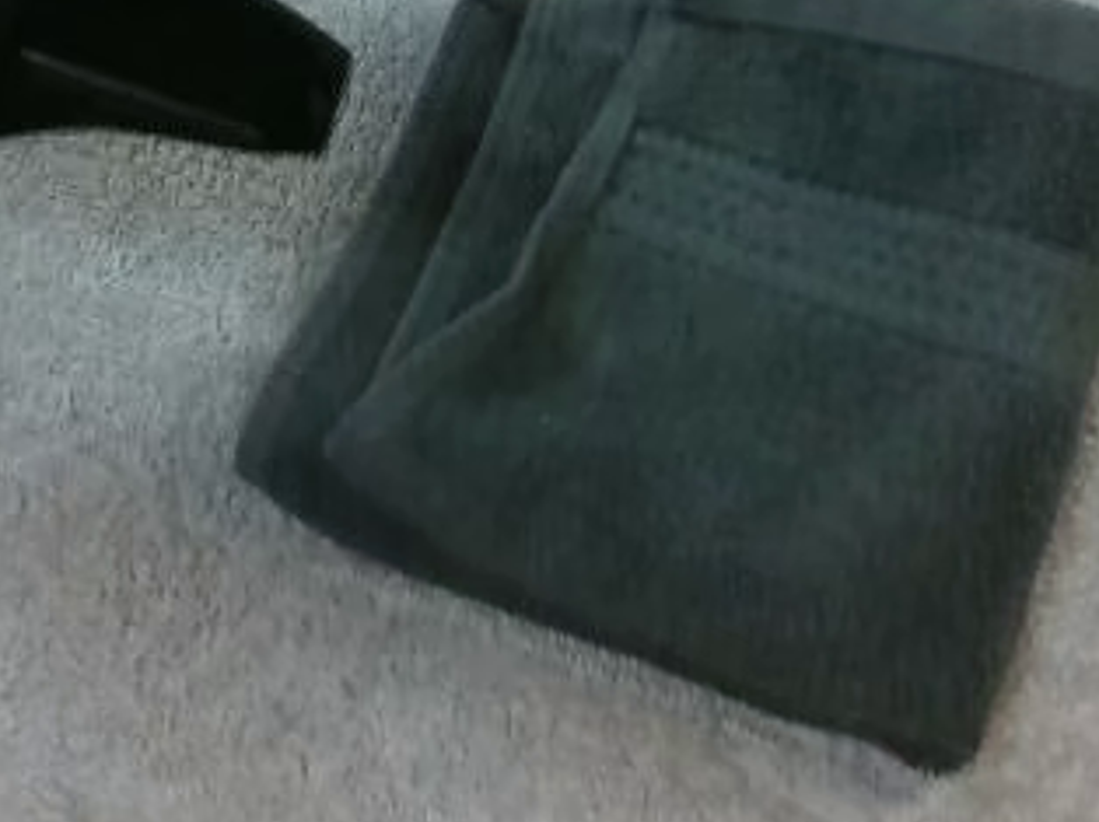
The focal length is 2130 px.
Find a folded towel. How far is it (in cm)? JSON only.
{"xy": [754, 337], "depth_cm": 43.7}
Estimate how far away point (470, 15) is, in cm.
49.1
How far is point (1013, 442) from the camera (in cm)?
41.3
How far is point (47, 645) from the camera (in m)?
0.44
